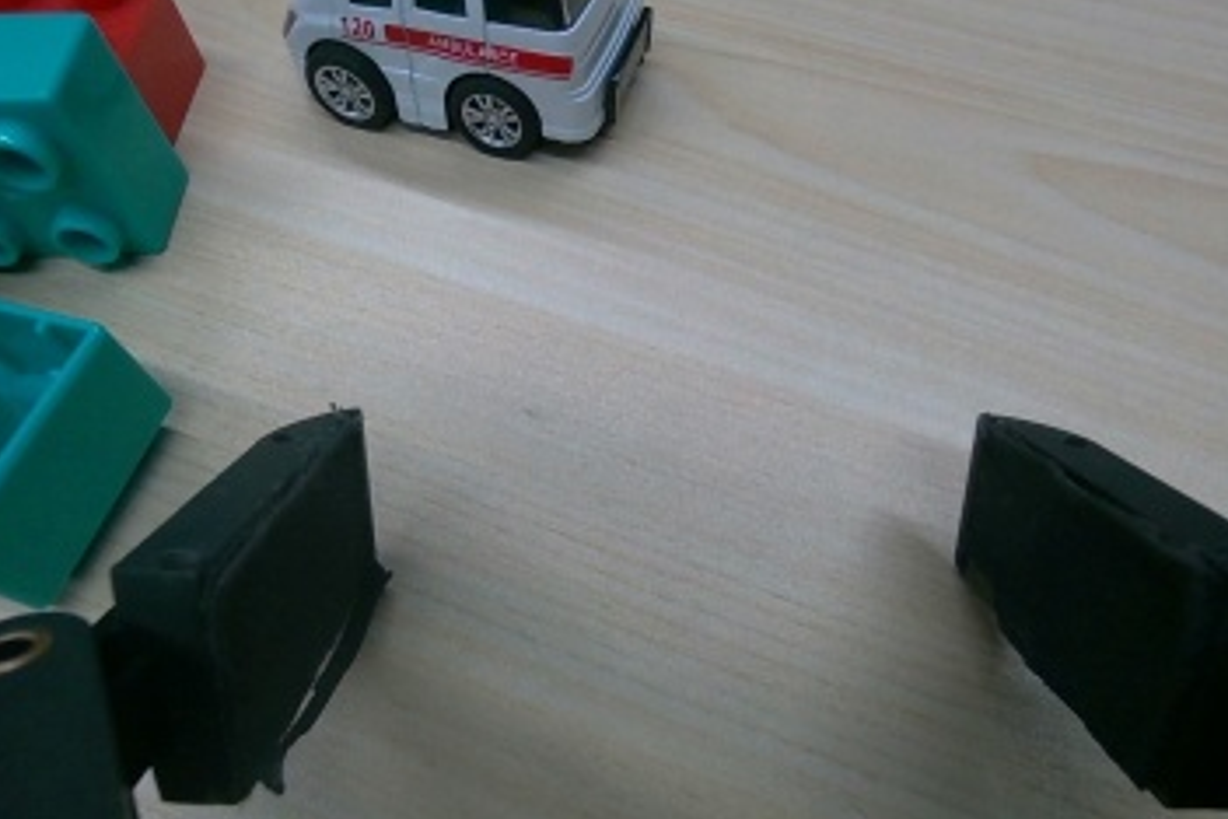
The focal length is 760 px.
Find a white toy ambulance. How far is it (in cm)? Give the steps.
Pixel: (491, 61)
Edge pixels: (302, 70), (634, 70)
Size in pixels = 634 − 302 = 332 px
Real size ≈ 6.0 cm
Depth = focal length × real size / size in pixels = 760 × 6.0 / 332 = 13.7 cm
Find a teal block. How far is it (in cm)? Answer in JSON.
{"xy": [12, 414], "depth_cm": 9.3}
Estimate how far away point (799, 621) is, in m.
0.099
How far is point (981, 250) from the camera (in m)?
0.131
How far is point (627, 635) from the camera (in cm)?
9.8
